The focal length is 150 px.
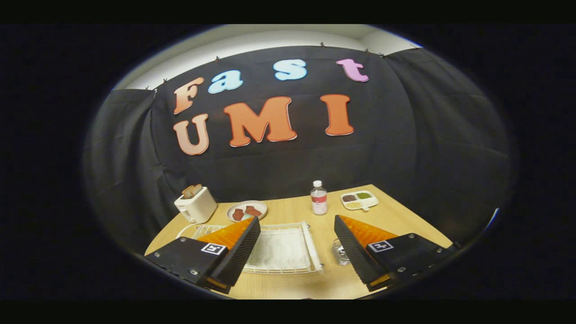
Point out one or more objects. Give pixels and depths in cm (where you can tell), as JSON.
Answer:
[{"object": "small clear container", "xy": [340, 252]}, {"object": "wooden table", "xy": [396, 220], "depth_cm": 42.2}, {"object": "white cap", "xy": [318, 183], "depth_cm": 52.2}, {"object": "white wire dish rack", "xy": [281, 249]}, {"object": "white toaster", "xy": [195, 204], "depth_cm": 53.5}, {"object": "divided dish", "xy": [358, 200], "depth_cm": 60.3}]

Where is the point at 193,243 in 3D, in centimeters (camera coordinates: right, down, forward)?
(-6.9, 6.1, 7.3)

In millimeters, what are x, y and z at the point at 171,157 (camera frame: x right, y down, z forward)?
(-812, -79, 748)

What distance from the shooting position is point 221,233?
0.104m

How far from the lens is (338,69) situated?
1.940ft

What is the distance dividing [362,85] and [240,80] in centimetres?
65.6

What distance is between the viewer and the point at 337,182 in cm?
78.2

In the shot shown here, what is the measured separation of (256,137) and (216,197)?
497mm

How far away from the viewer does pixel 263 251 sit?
391mm

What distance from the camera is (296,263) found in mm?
333

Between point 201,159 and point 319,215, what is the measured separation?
71.8cm

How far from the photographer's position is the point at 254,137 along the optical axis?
70.6 centimetres

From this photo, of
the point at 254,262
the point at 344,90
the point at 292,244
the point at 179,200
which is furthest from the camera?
the point at 344,90

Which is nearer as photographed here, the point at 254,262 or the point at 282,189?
the point at 254,262

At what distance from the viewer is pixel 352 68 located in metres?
0.586

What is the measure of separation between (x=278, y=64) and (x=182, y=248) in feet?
2.816

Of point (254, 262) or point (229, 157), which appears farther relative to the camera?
point (229, 157)

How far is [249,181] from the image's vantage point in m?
0.776
